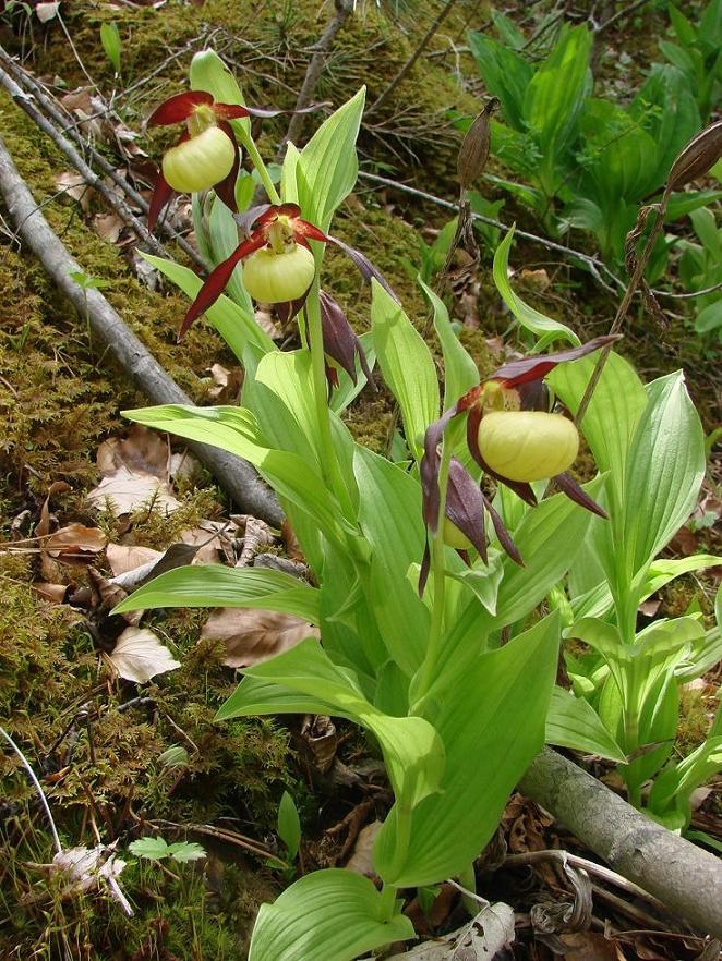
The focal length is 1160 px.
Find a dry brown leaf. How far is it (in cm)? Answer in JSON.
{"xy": [254, 633], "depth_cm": 48.7}
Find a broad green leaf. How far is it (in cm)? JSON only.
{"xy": [477, 756], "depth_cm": 37.5}
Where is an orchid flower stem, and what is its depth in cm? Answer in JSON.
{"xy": [438, 582], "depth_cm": 35.4}
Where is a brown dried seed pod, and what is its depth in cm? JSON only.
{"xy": [476, 147], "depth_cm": 43.6}
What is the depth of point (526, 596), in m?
0.379
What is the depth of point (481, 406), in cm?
33.1
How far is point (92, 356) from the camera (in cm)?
57.7
